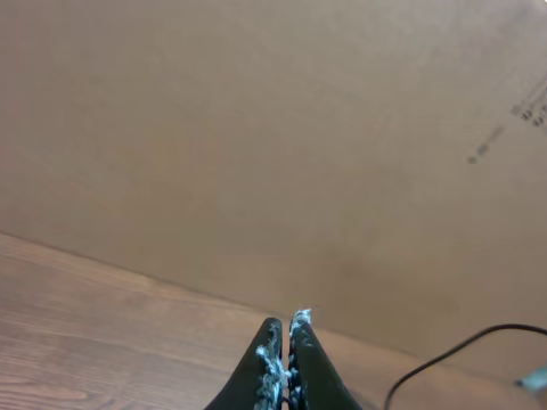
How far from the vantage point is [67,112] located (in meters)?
0.599

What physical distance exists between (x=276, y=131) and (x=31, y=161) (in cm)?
42.6

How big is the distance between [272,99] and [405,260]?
1.427 feet

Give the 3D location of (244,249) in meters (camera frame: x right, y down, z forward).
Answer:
(-0.058, 0.091, 0.757)

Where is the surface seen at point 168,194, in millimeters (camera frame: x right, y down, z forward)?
(-191, -20, 684)

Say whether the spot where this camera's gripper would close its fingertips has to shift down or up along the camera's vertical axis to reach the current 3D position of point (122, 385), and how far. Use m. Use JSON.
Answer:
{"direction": "down", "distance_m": 0.266}

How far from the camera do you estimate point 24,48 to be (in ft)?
1.790

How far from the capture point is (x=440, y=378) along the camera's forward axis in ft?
3.050

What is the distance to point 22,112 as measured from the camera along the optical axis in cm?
60.2

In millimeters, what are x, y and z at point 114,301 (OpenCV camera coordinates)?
(-308, 187, 732)

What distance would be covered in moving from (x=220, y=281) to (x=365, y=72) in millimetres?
518

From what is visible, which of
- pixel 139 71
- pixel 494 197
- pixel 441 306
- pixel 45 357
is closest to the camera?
pixel 139 71

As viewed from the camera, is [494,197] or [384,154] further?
[494,197]

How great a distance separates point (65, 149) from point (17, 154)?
0.280 feet

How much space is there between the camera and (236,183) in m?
0.666

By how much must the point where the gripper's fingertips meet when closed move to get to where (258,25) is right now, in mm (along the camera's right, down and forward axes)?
(-24, -283, 419)

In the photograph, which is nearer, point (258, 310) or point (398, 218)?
point (398, 218)

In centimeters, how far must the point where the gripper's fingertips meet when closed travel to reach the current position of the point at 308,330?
1.4

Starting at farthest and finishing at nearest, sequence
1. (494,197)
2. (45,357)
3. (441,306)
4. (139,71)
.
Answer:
(441,306)
(494,197)
(45,357)
(139,71)

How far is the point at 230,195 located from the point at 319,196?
16.2cm

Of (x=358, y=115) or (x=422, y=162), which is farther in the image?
(x=422, y=162)

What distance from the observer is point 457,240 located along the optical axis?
726 mm

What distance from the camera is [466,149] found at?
61.1 cm

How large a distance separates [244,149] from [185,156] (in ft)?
0.336

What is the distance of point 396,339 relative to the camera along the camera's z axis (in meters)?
0.918

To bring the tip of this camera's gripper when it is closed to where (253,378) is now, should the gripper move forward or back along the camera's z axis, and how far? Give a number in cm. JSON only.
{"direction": "back", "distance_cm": 3.2}

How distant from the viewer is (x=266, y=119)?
1.945 feet
